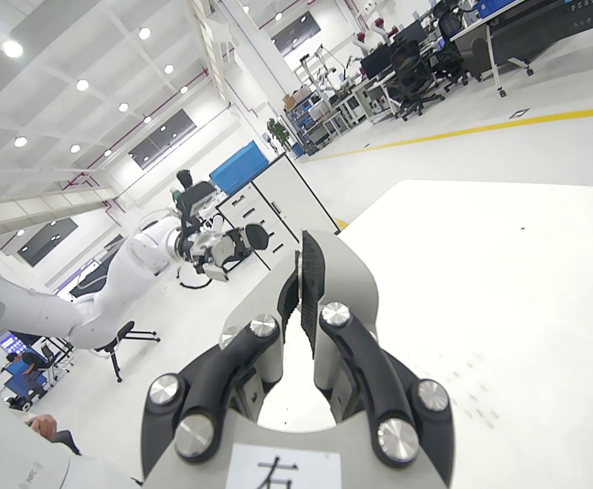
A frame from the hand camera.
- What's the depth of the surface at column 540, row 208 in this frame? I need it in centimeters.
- It's about 38.2 centimeters away.
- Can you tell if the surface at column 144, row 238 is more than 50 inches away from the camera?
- no
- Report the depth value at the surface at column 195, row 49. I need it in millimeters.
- Its depth is about 5692 millimeters.
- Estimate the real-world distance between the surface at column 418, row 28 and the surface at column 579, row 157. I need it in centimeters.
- Somewhere around 445.4 centimeters.
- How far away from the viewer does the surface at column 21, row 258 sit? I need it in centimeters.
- I'd estimate 555.6 centimeters.
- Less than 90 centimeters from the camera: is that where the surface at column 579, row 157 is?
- no
